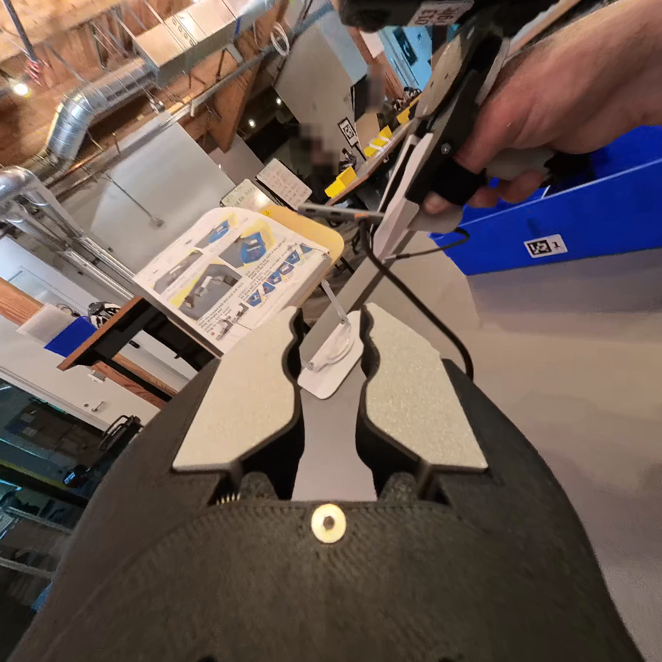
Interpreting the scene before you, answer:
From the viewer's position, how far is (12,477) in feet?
4.12

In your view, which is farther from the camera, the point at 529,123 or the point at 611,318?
the point at 611,318

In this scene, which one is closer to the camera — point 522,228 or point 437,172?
point 437,172

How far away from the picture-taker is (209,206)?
173.93 inches

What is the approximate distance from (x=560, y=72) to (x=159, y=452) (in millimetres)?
244

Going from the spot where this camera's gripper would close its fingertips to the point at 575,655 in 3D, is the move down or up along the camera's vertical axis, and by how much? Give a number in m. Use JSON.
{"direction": "down", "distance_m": 0.053}

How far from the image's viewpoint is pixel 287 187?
5.910 ft

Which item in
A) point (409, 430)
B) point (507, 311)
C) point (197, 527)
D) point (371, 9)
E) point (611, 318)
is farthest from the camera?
point (507, 311)

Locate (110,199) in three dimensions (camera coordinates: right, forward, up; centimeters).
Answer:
(-302.4, 380.9, 179.9)

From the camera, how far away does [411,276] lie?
620 mm

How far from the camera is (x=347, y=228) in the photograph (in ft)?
16.40

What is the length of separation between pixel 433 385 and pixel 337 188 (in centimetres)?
294.9

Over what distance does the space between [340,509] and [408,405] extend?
34 millimetres

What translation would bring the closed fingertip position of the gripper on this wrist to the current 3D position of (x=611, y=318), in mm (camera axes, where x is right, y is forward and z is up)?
(279, 133, 2)

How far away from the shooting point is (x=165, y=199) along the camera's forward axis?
4117mm

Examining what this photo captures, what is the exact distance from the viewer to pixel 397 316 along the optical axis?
0.55m

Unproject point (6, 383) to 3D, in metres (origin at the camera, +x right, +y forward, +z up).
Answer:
(-4.020, 3.436, -0.646)

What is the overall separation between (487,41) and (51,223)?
4561 millimetres

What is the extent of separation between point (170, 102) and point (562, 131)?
4766 mm

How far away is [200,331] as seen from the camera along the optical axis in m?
0.50

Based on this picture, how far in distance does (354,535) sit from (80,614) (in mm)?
42

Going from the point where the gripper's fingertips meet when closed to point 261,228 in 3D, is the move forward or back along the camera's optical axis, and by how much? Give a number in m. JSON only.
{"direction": "forward", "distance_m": 0.449}

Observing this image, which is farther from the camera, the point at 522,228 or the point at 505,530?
the point at 522,228

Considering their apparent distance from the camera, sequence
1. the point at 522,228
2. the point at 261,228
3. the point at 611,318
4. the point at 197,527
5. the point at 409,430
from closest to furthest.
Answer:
the point at 197,527
the point at 409,430
the point at 611,318
the point at 522,228
the point at 261,228

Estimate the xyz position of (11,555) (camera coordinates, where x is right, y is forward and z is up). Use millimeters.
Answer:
(-3171, 2757, -2233)

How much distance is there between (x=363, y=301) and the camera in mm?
705

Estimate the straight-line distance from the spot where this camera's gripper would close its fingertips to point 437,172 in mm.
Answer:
125
